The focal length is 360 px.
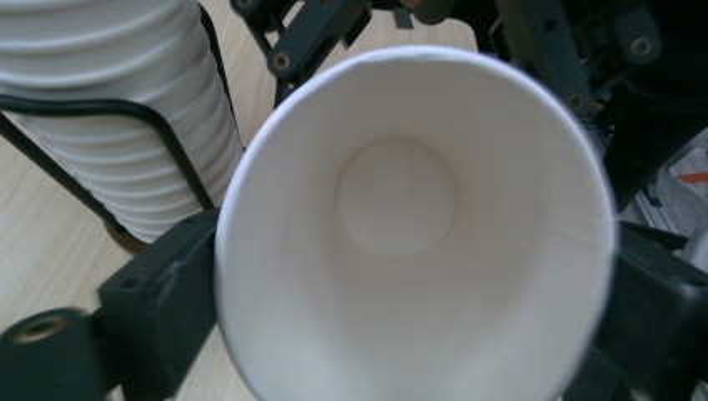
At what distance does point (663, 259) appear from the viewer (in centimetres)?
6.7

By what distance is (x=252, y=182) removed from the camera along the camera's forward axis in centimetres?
7.7

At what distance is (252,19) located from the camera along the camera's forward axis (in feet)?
0.402

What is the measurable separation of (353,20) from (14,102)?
0.127 metres

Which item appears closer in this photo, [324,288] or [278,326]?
[278,326]

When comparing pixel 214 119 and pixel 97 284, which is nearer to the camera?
pixel 214 119

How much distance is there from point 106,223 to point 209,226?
0.665 ft

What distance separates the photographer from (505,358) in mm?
89

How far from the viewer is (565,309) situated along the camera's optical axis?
8.0 centimetres

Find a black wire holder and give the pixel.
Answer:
[107,107]

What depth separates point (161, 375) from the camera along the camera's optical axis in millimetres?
62

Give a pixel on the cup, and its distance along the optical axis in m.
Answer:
(401, 251), 0.148 m

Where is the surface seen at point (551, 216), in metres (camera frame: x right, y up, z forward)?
(0.046, -0.004, 0.083)

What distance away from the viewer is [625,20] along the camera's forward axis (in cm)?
10.7

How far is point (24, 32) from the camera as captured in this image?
0.117m

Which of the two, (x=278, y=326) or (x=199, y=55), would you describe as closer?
(x=278, y=326)

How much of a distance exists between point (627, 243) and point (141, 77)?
0.537ft

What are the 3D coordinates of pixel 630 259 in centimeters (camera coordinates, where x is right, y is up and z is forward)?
(5.2, -1.1, 6.8)

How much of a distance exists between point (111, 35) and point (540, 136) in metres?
0.140
